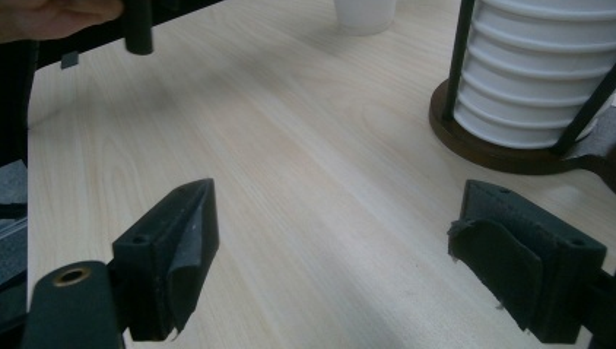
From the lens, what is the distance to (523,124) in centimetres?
17.6

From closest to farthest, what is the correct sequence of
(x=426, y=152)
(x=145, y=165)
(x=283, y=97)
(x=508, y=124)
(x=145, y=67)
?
(x=508, y=124)
(x=426, y=152)
(x=145, y=165)
(x=283, y=97)
(x=145, y=67)

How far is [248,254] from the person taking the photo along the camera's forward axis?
0.182 meters

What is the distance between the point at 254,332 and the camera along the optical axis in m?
0.153

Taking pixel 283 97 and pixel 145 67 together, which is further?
pixel 145 67

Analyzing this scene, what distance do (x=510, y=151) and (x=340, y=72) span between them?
0.166 m

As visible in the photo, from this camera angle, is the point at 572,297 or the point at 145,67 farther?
the point at 145,67

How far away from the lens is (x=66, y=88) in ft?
1.171

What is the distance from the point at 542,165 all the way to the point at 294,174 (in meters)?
0.151

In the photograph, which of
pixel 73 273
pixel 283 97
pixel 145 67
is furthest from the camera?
pixel 145 67

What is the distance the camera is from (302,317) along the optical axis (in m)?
0.155

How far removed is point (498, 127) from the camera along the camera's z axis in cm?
18.6

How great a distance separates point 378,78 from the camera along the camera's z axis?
28.6 centimetres

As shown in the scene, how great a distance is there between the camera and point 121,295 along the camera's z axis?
0.205 ft

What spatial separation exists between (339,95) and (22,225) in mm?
1343

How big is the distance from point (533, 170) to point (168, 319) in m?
0.206

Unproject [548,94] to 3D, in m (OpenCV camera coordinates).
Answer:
(0.123, -0.041, 0.161)

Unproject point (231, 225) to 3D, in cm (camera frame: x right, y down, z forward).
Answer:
(-4.8, 3.2, 19.8)

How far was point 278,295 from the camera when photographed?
0.537ft

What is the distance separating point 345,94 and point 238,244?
160 millimetres

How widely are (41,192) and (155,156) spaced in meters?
0.089

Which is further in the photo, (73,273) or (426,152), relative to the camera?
(426,152)

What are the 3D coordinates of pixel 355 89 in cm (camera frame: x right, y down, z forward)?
(4.2, -7.4, 27.8)
